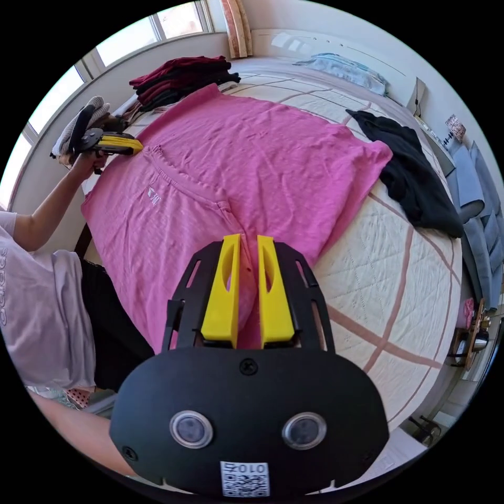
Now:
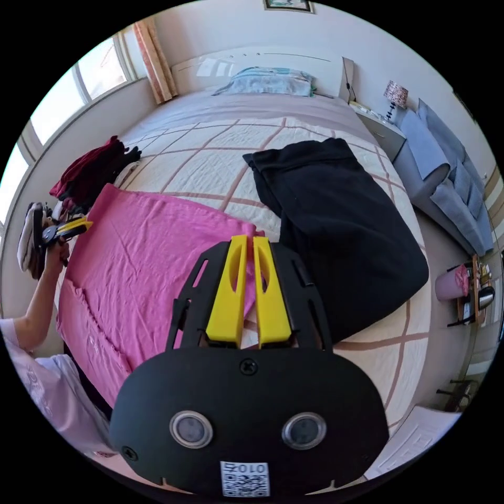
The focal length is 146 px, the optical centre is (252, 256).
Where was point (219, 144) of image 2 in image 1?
[322, 96]
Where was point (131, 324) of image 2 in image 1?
[243, 166]
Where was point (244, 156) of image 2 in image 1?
[347, 110]
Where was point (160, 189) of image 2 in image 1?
[275, 101]
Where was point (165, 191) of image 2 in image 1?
[281, 103]
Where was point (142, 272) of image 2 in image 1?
[266, 136]
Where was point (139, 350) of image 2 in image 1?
[250, 189]
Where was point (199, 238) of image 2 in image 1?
[326, 135]
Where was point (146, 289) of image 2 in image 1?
[271, 145]
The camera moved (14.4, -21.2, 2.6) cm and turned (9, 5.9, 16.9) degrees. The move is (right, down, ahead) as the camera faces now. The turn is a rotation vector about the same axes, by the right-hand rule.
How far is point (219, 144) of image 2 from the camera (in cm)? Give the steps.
In image 1: (322, 96)
Lens distortion: too large to triangulate
Depth ≈ 36.4 cm
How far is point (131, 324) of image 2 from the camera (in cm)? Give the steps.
In image 1: (243, 166)
Lens distortion: too large to triangulate
Depth ≈ 19.1 cm
